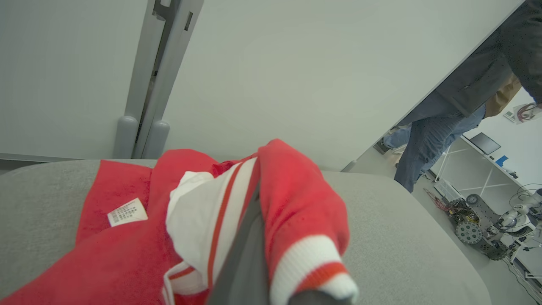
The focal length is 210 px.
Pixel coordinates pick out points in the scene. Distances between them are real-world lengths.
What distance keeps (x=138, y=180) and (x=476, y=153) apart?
379.0cm

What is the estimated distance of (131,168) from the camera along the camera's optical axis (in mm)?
182

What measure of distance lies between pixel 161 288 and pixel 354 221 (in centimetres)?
37.0

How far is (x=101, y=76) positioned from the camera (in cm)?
38.9

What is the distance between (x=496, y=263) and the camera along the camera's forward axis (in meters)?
1.89

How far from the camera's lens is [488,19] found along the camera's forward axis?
696 mm

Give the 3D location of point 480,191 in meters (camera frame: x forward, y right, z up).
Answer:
(2.490, 2.624, -0.493)

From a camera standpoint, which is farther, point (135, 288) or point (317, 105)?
point (317, 105)

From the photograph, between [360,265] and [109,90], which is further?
[109,90]

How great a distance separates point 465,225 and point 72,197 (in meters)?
2.89

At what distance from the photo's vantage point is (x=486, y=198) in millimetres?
2416

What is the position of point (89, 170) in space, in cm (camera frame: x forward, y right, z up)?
(23.5, -21.0, -2.1)

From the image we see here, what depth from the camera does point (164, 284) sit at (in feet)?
0.36

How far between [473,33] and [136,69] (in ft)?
3.62

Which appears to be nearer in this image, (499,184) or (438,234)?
(438,234)

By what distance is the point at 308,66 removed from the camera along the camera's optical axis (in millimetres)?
563

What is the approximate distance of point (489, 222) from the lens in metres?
1.90
